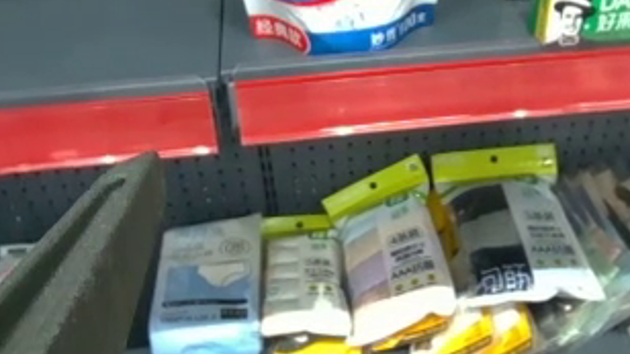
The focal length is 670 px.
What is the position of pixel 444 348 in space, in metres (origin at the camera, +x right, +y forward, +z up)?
(0.140, 0.710, -0.184)

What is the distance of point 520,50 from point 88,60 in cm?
27.5

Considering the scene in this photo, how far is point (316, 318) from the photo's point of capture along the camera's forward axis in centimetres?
74.1

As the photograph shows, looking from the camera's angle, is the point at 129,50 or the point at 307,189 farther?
the point at 307,189

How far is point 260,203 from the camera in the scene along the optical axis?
888 mm

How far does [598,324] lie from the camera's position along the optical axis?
0.71m

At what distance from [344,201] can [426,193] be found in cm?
10.3

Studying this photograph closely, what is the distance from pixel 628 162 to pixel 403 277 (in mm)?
406

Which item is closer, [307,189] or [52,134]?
[52,134]

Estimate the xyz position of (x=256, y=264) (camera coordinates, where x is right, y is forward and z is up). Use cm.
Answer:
(-6.6, 79.7, -10.3)

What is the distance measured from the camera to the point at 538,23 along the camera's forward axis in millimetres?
421

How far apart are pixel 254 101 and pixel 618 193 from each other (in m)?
0.62

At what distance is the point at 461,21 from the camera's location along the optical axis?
451mm

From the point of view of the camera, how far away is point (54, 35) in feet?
1.57

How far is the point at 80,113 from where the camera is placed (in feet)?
1.36

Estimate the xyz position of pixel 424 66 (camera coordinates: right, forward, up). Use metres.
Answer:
(0.068, 0.414, 0.068)

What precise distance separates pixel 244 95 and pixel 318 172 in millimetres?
458

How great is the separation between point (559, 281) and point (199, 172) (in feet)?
1.46

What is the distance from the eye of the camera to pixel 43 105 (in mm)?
416

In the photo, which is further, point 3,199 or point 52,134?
point 3,199

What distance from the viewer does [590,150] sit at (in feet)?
2.93
